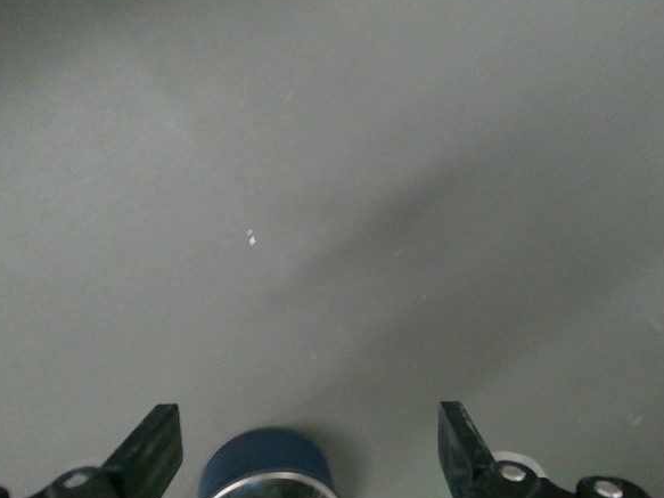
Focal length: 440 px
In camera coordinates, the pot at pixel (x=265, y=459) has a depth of 47.1 cm.
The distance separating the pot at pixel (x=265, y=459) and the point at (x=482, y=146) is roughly 42.2 cm.
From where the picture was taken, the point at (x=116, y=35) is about 40.9 cm away.
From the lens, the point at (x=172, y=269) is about 46.2 cm away.
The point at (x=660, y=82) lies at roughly 52.3 cm from the camera.
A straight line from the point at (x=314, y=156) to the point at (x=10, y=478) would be 48.0 cm long.
